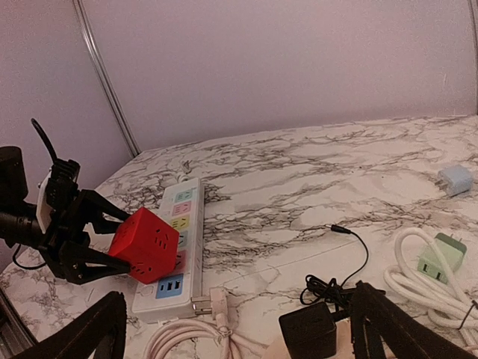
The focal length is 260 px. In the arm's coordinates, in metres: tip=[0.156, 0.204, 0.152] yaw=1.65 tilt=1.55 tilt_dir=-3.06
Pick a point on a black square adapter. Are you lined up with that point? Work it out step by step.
Black square adapter: at (309, 328)
Where the gripper would land if lowered straight down: below the image
Error right in the image ≈ 0.027 m
Error up in the image ≈ 0.021 m
Image right, in the arm's axes = (cos(yaw), sin(yaw)) = (cos(1.65), sin(1.65)) = (-0.079, 0.997)
Image up, in the arm's axes = (-sin(yaw), cos(yaw)) = (-0.997, -0.079)
Move = error right · image right + error up · image up = 0.027 · (-0.079, 0.997) + 0.021 · (-0.997, -0.079) = (-0.023, 0.025) m
Goal = tip + move = (0.156, 0.204) + (-0.023, 0.025) = (0.133, 0.229) m
Distance to move = √((-0.023)² + 0.025²) = 0.034 m
Lined up (within 0.02 m)? 0.034 ≥ 0.02, so no
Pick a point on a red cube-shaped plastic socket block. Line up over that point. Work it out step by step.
Red cube-shaped plastic socket block: at (145, 241)
Where the gripper would land if lowered straight down: below the image
Error right in the image ≈ -0.116 m
Error up in the image ≈ 0.139 m
Image right, in the arm's axes = (cos(yaw), sin(yaw)) = (cos(1.65), sin(1.65)) = (-0.079, 0.997)
Image up, in the arm's axes = (-sin(yaw), cos(yaw)) = (-0.997, -0.079)
Move = error right · image right + error up · image up = -0.116 · (-0.079, 0.997) + 0.139 · (-0.997, -0.079) = (-0.129, -0.127) m
Goal = tip + move = (0.156, 0.204) + (-0.129, -0.127) = (0.027, 0.077) m
Distance to move = √((-0.129)² + (-0.127)²) = 0.181 m
Lined up already (within 0.02 m)? 0.181 ≥ 0.02, so no
